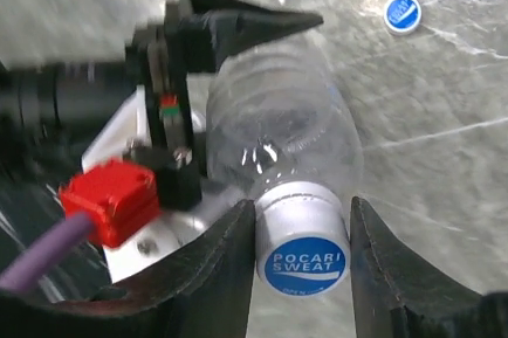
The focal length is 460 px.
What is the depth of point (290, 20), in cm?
24.1
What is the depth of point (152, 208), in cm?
12.5
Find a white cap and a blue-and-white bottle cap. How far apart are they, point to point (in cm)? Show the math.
White cap: pixel (300, 236), depth ≈ 13.0 cm
Blue-and-white bottle cap: pixel (404, 8), depth ≈ 36.1 cm
Difference across the image ≈ 15.5 cm
Depth difference = 36.1 − 13.0 = 23.1 cm
Total distance = √(difference across the image² + depth difference²) = √(15.5² + 23.1²) = 27.8 cm
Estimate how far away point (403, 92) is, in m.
0.38
